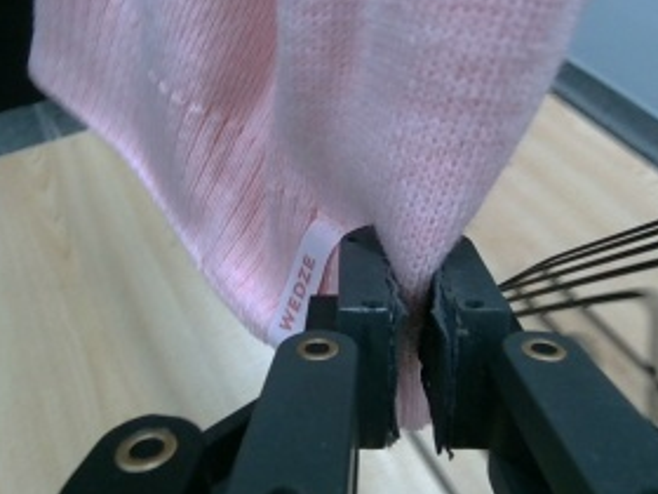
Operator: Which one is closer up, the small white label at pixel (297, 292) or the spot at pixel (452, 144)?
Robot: The spot at pixel (452, 144).
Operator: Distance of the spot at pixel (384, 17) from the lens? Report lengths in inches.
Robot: 3.1 inches.
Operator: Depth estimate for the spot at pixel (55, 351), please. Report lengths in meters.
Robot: 0.337 meters.
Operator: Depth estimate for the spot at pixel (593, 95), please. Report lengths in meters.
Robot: 1.462 meters.
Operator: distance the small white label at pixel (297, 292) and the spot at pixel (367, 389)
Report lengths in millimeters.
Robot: 71 millimeters.
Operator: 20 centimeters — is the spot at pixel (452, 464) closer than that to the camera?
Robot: No.
